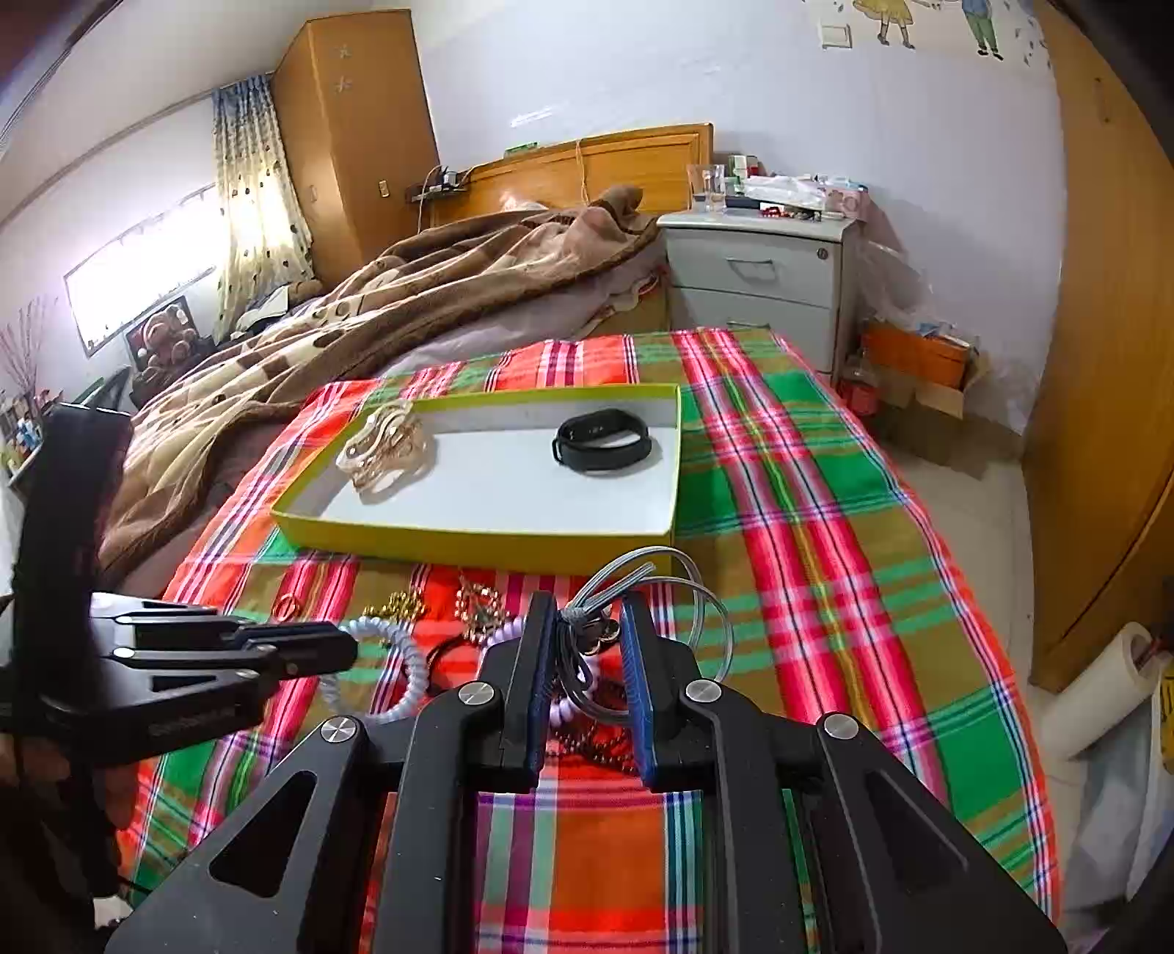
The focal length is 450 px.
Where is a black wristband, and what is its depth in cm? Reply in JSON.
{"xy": [572, 448], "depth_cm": 29.0}
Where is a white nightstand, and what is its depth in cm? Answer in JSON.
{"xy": [743, 266], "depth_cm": 80.3}
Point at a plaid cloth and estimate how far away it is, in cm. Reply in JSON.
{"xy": [853, 610], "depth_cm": 18.7}
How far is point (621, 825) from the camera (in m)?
0.135
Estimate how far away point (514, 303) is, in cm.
72.0
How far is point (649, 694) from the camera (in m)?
0.076
